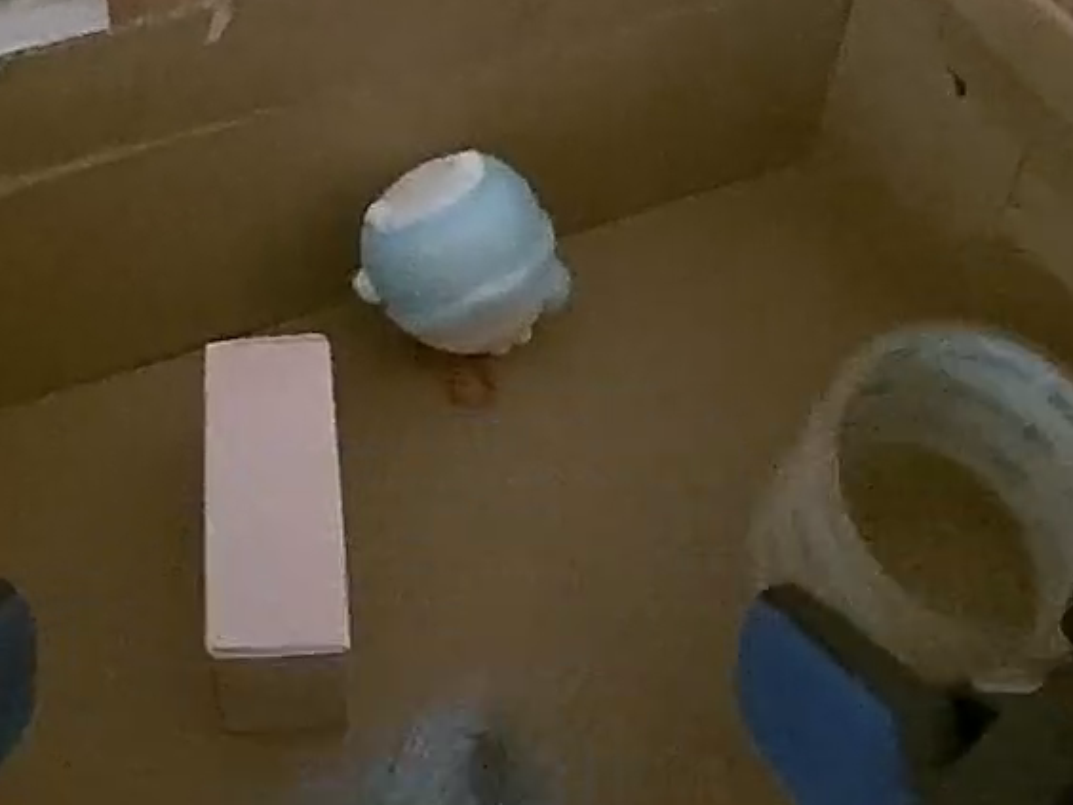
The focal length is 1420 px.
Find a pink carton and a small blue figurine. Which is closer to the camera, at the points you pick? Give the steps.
Pink carton: pixel (276, 535), depth ≈ 28.5 cm
Small blue figurine: pixel (467, 263), depth ≈ 33.1 cm
Comparison: 28.5 < 33.1
Closer: pink carton
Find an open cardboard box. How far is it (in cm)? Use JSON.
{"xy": [406, 21], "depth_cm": 32.2}
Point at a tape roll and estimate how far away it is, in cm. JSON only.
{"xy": [957, 368], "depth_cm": 31.7}
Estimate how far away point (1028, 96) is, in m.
0.315
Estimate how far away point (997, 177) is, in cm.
33.4
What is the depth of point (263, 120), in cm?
32.5
